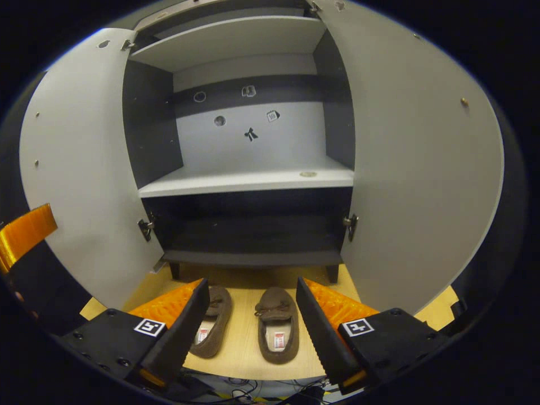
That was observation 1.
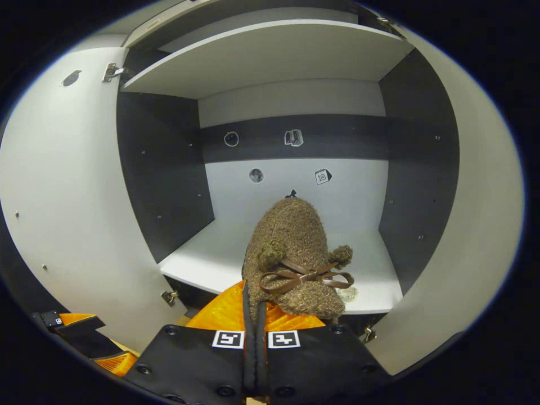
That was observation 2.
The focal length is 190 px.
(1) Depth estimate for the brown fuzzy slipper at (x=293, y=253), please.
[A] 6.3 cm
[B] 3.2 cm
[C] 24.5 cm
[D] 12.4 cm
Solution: D
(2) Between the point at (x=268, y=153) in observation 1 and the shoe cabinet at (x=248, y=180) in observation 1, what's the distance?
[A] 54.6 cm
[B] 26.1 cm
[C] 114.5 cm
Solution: B
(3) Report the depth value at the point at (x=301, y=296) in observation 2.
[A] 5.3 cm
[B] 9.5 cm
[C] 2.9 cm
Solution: B
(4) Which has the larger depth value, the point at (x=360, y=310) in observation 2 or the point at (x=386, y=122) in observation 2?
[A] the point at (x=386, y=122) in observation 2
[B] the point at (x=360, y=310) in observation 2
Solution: A
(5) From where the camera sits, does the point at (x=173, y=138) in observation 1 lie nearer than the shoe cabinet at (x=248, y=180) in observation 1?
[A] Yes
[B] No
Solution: B
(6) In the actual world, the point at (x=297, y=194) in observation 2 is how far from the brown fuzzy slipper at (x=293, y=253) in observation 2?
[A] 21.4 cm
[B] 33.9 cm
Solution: B
